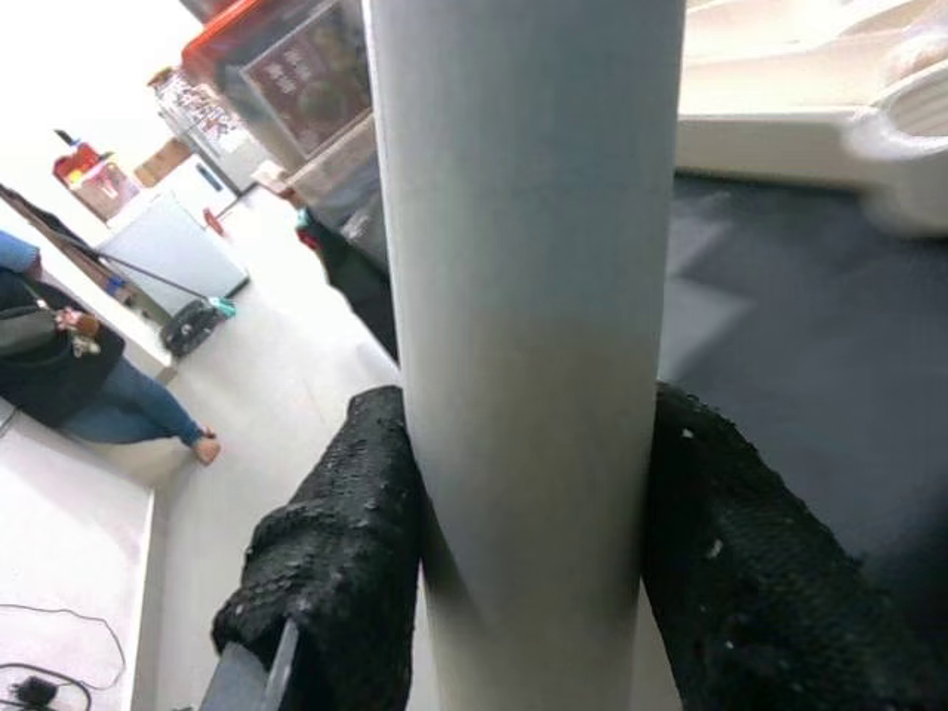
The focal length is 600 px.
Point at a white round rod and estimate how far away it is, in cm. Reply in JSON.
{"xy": [525, 111], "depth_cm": 5.5}
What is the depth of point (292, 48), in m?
1.00
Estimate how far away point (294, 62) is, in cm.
101.0
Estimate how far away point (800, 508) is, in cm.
6.1
